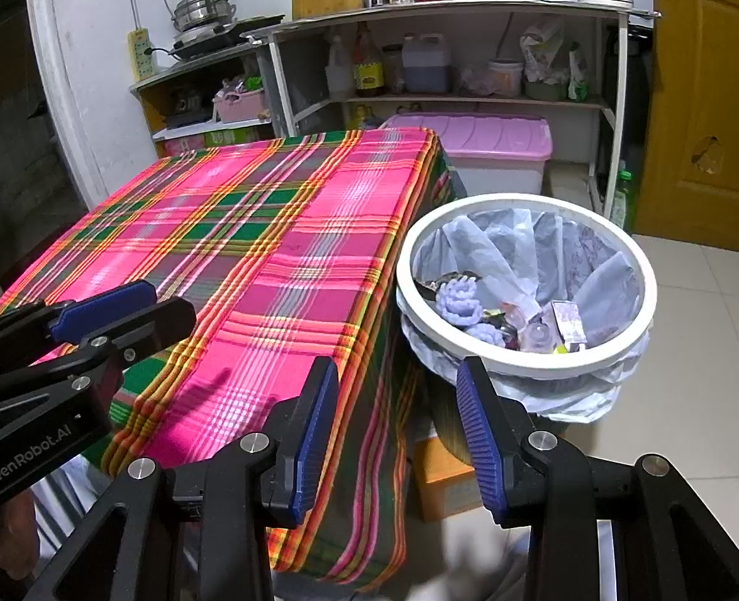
Input: Which is closer to the camera if you compare pixel <227, 334> and pixel <487, 482>?
Output: pixel <487, 482>
Input: How far from the camera would you say pixel <342, 29> is? Measure in millimetres.
Output: 1130
Input: Tell me whether pixel <343, 469> is closer to the camera than pixel <301, 6>.
Output: yes
Input: Give the depth of pixel <335, 114> relative to the camera. Measure in millimetres.
Output: 1436
Input: depth of pixel <109, 250>
Measure in millimetres.
Output: 430
Input: What's the straight distance from pixel <301, 6> over to pixel <342, 29>? Measure in millimetres.
Output: 241
